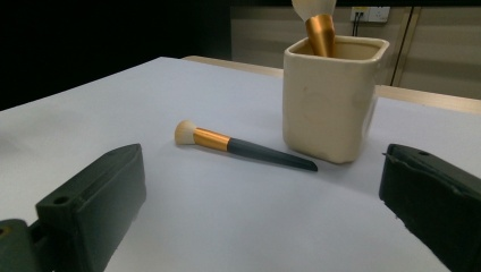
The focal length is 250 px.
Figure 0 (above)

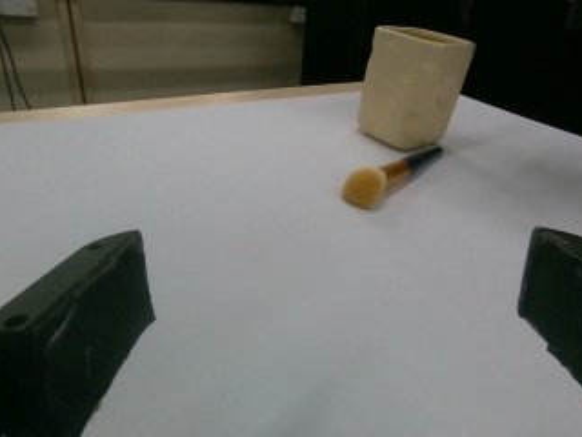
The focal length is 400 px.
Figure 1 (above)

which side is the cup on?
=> right
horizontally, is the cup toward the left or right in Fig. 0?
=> right
